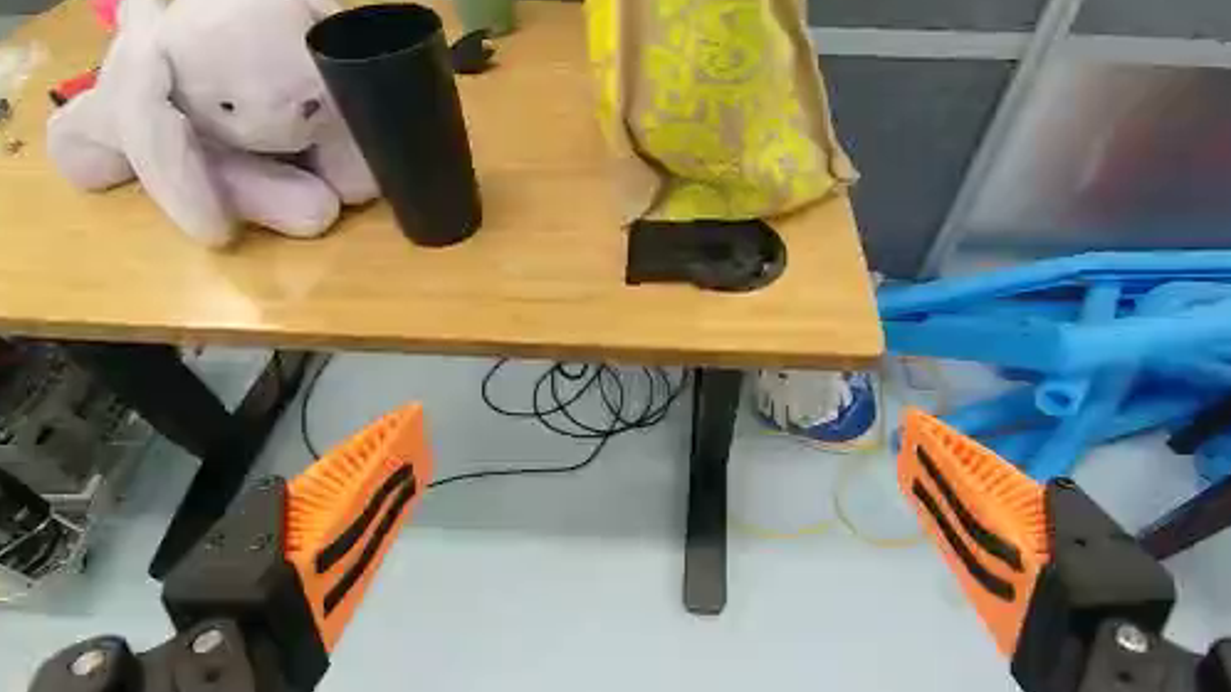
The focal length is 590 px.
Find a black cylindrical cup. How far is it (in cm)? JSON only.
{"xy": [423, 171], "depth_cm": 42.2}
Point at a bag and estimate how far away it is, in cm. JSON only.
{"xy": [715, 117], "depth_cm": 41.8}
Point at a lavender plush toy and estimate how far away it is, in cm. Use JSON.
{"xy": [208, 105], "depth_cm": 41.3}
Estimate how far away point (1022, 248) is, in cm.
118.0
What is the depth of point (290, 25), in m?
0.417
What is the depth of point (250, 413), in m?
1.120
